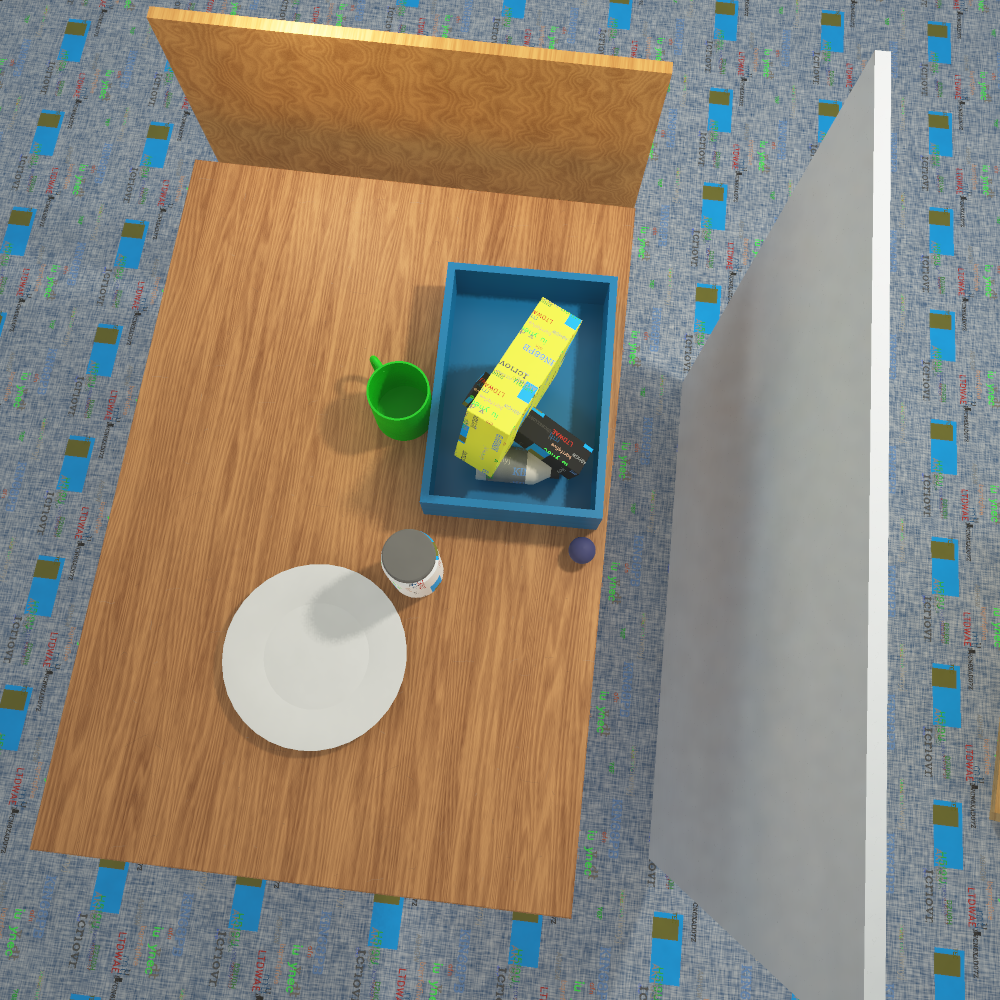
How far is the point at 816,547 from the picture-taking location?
1.036 meters

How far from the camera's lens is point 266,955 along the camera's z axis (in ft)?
5.794

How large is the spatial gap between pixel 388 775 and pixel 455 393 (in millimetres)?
573

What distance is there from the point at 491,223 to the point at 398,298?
0.663ft

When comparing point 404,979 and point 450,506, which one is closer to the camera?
point 450,506

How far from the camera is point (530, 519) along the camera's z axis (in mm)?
1230

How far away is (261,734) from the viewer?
45.86 inches

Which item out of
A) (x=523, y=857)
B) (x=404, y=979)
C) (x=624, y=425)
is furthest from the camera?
(x=624, y=425)

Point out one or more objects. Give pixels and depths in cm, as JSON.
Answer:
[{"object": "ball", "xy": [582, 550], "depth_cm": 120.9}, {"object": "box", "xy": [516, 386], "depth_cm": 108.9}]

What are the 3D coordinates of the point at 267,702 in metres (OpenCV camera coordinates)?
(-0.328, 0.286, 1.183)

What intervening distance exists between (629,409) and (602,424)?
877 mm

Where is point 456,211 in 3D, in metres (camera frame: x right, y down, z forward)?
(-0.072, -0.477, 1.387)

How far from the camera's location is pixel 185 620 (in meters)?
1.219

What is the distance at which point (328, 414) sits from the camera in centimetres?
129.8

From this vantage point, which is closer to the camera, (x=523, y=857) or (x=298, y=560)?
(x=523, y=857)

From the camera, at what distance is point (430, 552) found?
1.105 meters

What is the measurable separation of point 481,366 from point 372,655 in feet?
1.552

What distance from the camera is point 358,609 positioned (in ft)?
3.994
